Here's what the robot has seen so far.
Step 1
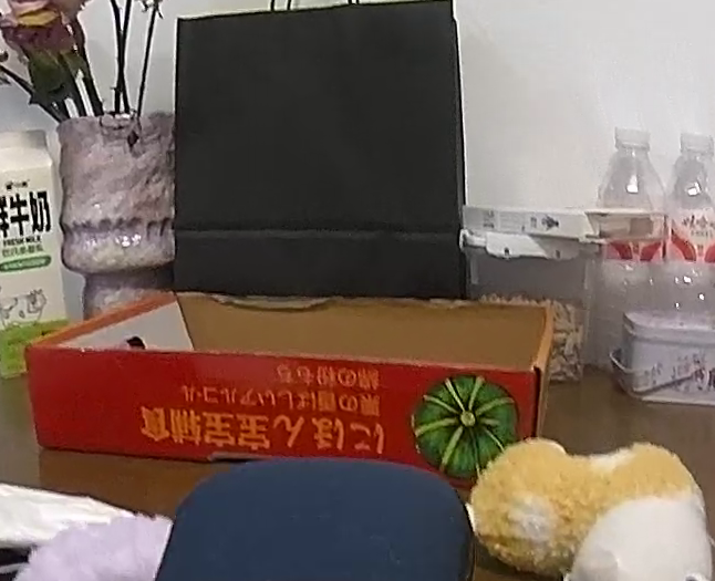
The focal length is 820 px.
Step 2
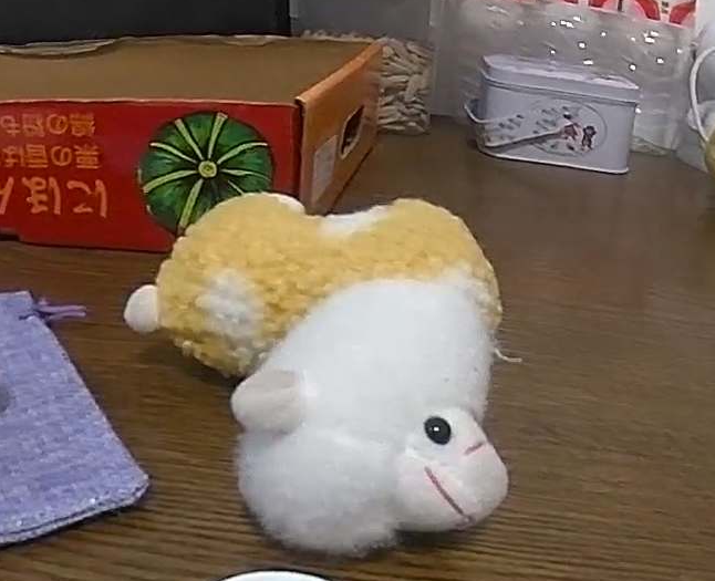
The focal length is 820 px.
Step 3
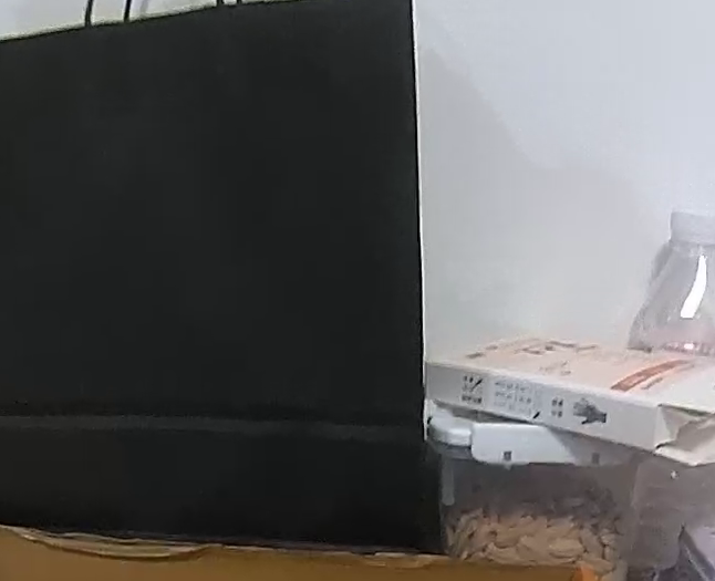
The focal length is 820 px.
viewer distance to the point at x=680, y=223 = 44.5 cm
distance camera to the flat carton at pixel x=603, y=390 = 35.5 cm
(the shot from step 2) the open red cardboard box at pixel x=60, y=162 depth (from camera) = 34.9 cm
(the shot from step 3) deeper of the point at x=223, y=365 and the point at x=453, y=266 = the point at x=453, y=266
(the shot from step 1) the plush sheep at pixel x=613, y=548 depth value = 28.1 cm
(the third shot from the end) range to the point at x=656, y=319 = 67.5 cm
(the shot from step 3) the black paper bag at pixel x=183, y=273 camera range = 38.7 cm
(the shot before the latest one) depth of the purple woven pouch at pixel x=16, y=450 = 21.8 cm
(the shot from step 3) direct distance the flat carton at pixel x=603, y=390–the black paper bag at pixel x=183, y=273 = 20.1 cm
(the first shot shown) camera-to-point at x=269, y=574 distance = 13.5 cm
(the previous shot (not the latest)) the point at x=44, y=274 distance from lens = 34.1 cm
